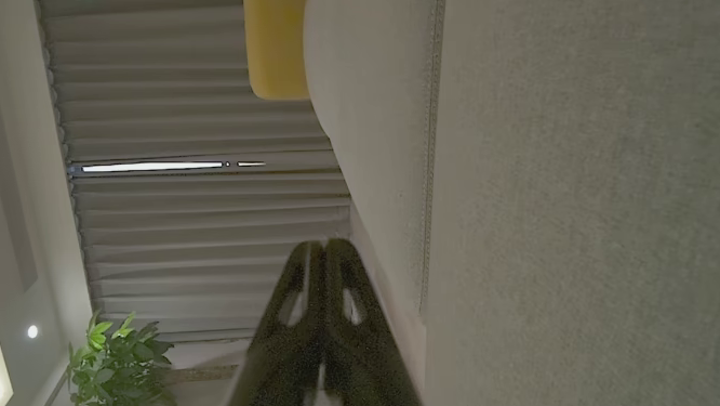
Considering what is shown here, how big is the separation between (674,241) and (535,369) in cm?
10.2

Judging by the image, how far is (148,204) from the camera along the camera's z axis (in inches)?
149.19

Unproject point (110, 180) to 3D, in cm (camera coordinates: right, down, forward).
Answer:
(-178.6, -16.3, 369.7)

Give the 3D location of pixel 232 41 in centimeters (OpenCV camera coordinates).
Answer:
(-84.4, -106.7, 350.1)

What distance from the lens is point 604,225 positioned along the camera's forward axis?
0.192 m

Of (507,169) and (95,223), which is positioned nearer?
(507,169)

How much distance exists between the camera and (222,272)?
4028 mm

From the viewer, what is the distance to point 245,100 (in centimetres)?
364.0

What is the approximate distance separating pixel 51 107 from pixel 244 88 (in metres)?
1.303

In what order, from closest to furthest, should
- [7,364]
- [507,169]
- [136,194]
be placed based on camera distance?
[507,169] < [7,364] < [136,194]

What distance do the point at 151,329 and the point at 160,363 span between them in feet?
0.906

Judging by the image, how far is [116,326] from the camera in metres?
3.536

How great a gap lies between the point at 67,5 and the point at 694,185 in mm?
3937

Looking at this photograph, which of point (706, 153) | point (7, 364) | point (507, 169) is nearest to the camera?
point (706, 153)

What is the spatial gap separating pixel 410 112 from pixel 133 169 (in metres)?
3.509

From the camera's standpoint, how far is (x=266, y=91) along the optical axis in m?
2.849

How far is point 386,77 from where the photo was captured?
0.675 metres

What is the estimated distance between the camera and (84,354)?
128.90 inches

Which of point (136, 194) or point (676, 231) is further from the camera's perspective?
point (136, 194)

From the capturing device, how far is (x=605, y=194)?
0.191 meters

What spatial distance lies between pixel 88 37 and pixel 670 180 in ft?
12.739

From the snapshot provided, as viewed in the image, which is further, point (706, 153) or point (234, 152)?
point (234, 152)

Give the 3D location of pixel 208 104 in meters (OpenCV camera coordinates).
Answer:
(-1.048, -0.678, 3.619)
